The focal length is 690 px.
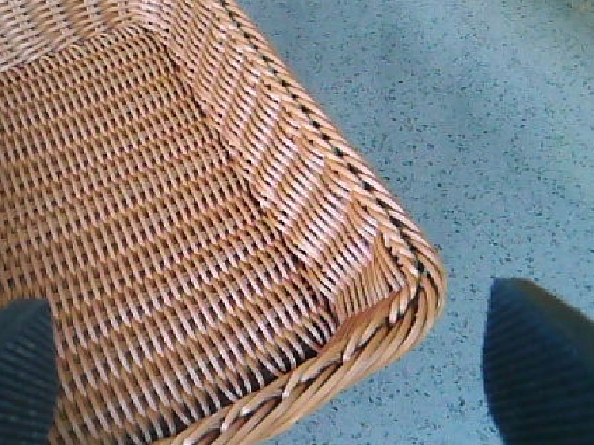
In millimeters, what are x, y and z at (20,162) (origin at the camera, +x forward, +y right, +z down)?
(387, -156, -34)

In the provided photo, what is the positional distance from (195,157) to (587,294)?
0.210 metres

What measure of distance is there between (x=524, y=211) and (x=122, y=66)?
0.254 metres

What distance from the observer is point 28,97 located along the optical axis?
0.418 m

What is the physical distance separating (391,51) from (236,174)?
0.474 feet

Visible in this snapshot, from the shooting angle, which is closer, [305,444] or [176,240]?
[305,444]

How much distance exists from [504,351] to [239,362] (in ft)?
0.712

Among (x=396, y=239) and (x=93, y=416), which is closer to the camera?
(x=396, y=239)

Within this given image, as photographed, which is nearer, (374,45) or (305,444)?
(305,444)

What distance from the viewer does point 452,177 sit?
37.5 cm

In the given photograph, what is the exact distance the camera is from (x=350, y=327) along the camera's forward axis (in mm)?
287

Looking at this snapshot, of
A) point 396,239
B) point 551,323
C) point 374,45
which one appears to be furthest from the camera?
point 374,45

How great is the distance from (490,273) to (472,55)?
0.159 m

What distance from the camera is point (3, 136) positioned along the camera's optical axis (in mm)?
399

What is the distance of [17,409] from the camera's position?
0.306 ft

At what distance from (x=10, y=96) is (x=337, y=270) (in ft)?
0.795

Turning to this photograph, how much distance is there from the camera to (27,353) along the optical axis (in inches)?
3.77

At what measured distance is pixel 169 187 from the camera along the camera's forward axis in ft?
1.214

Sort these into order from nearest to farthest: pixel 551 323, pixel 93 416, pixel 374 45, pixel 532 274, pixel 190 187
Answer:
1. pixel 551 323
2. pixel 93 416
3. pixel 532 274
4. pixel 190 187
5. pixel 374 45

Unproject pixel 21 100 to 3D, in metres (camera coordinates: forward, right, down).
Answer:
(0.417, -0.169, -0.075)

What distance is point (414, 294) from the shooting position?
0.865 ft

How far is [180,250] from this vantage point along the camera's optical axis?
0.346m

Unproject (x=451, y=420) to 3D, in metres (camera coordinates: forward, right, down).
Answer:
(0.302, 0.065, 0.083)
